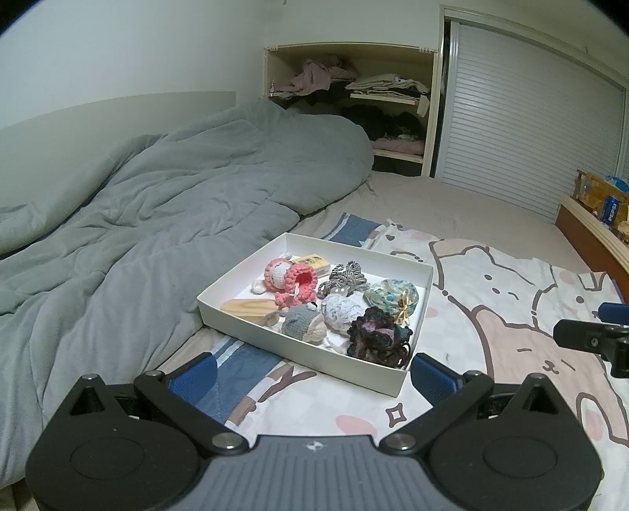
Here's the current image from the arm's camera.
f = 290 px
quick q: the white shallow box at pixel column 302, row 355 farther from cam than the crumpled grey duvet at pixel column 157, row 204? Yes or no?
No.
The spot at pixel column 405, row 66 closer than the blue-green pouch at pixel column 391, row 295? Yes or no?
No.
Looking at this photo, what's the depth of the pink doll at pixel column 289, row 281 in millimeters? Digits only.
437
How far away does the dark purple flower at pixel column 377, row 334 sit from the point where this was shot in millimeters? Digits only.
329
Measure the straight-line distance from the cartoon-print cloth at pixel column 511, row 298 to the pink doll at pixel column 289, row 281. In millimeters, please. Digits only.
436
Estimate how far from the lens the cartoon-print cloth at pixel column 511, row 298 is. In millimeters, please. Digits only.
497
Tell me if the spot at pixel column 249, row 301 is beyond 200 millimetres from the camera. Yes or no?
Yes.
